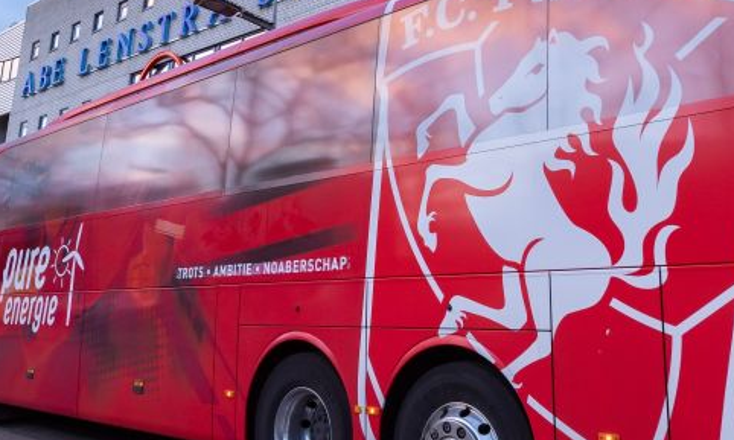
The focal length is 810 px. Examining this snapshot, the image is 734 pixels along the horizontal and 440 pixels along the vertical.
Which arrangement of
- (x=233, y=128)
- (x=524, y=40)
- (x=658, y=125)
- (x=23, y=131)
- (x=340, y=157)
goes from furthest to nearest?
(x=23, y=131), (x=233, y=128), (x=340, y=157), (x=524, y=40), (x=658, y=125)

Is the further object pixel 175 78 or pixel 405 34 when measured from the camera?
pixel 175 78

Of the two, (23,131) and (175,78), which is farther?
(23,131)

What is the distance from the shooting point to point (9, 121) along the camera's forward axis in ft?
106

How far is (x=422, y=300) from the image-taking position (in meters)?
4.72

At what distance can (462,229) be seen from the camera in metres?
4.57

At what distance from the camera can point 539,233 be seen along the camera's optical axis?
4.20 m

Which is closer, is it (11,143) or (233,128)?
(233,128)

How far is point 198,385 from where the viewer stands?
645 centimetres

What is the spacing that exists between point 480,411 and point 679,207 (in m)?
1.54

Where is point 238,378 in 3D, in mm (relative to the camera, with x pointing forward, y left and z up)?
(6069, 936, -1160)

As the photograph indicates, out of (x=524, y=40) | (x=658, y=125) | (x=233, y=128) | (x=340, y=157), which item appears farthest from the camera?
(x=233, y=128)

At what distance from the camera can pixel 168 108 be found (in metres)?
7.42

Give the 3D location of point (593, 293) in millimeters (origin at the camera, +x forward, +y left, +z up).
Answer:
(3949, -1122, -362)

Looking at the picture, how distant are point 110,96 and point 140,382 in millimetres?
3324

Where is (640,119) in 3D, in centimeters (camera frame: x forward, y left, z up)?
(387, -134, 49)

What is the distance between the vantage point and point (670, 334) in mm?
3627

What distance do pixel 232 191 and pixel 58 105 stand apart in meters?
24.8

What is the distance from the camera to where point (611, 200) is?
3.92 m

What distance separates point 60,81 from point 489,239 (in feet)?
90.3

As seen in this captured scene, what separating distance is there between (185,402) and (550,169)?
3.79 metres

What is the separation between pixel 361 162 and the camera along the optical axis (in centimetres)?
530

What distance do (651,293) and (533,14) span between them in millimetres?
1757
